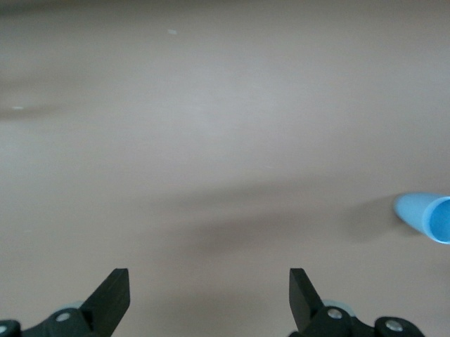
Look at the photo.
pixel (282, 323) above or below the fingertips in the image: below
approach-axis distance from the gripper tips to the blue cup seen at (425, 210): 272 mm
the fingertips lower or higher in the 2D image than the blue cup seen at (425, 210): lower
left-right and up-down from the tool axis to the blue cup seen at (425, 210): right 331 mm; down 25 mm
